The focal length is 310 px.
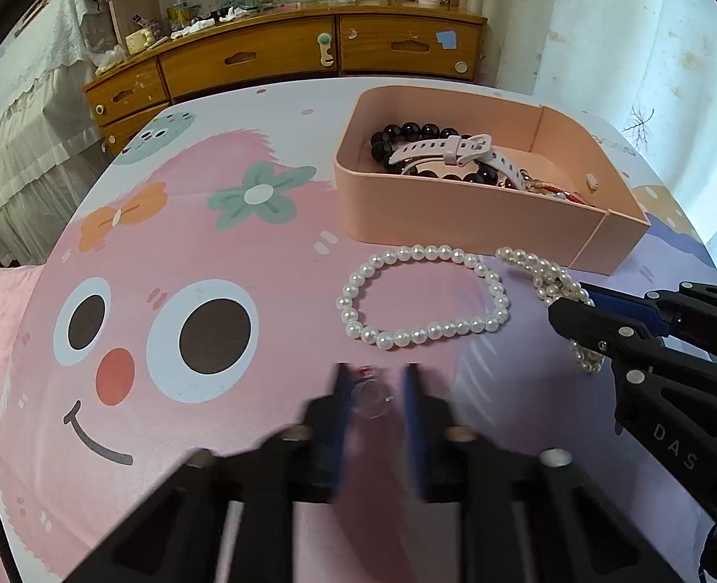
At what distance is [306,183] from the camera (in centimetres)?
20.4

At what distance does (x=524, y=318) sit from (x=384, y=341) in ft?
0.24

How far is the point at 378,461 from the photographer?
111mm

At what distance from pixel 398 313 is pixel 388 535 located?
99 millimetres

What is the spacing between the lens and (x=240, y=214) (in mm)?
191

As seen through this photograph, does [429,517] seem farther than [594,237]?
No

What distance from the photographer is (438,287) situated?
0.505 ft

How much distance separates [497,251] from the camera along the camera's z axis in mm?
157

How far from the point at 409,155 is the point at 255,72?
74.6cm

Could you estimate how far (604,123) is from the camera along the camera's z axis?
30.0 cm

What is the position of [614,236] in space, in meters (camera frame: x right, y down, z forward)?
(0.140, -0.031, 0.128)

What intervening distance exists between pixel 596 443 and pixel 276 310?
0.17 metres

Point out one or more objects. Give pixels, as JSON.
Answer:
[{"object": "ring", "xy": [374, 406]}]

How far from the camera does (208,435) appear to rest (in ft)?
0.38

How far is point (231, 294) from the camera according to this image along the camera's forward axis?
0.16m

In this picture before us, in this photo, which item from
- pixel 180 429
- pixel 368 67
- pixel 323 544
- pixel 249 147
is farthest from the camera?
pixel 368 67

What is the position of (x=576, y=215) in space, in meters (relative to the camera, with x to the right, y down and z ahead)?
(0.108, -0.039, 0.125)

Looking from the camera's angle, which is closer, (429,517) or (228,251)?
(429,517)
